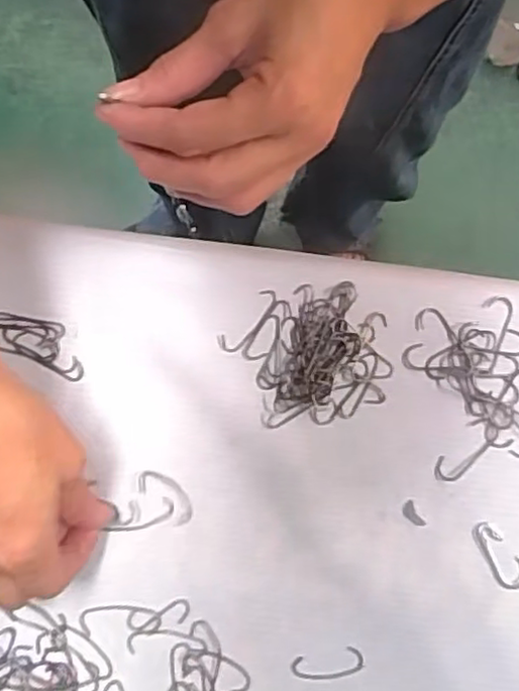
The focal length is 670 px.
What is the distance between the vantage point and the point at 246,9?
0.241 metres

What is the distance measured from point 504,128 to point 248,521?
1036 millimetres

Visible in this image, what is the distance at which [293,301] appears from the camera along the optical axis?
37.8 centimetres

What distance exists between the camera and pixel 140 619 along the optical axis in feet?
1.243

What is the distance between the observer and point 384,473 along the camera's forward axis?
373mm

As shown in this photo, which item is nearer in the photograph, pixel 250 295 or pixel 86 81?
pixel 250 295

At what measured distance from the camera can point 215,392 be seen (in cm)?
38.1

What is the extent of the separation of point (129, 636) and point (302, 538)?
0.103 metres

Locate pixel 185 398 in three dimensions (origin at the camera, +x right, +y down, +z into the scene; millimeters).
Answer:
(-40, 29, 383)

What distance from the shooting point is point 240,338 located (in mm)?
382

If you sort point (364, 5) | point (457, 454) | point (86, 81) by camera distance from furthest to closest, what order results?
point (86, 81) → point (457, 454) → point (364, 5)

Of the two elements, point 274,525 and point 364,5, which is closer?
point 364,5

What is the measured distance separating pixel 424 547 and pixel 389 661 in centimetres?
6.0

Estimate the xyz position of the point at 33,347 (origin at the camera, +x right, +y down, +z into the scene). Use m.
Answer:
(-0.125, 0.000, 0.390)

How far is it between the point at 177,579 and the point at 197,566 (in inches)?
0.48

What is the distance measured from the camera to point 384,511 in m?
0.371

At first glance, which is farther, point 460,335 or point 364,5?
point 460,335

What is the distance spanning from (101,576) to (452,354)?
8.84 inches

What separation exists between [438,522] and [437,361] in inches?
3.40

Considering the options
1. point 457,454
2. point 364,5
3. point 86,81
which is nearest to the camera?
point 364,5

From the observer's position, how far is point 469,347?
372mm

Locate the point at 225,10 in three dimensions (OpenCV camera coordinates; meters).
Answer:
(-0.013, -0.127, 0.243)

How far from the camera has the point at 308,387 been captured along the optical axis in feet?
1.215
